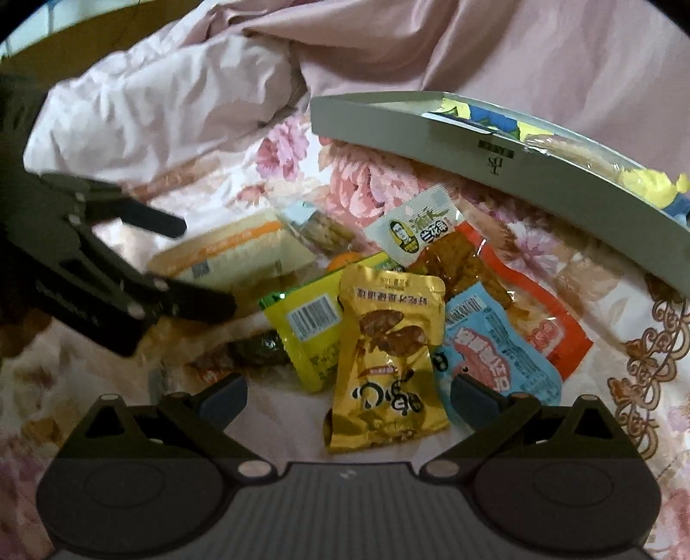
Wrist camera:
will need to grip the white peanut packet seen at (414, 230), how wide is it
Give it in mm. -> 34
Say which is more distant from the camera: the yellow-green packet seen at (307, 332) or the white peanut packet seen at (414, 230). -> white peanut packet
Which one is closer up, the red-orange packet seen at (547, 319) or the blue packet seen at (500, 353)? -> blue packet
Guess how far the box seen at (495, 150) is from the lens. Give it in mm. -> 161
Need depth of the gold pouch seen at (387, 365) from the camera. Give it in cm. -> 15.9
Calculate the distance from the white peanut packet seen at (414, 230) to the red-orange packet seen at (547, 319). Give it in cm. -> 11.0
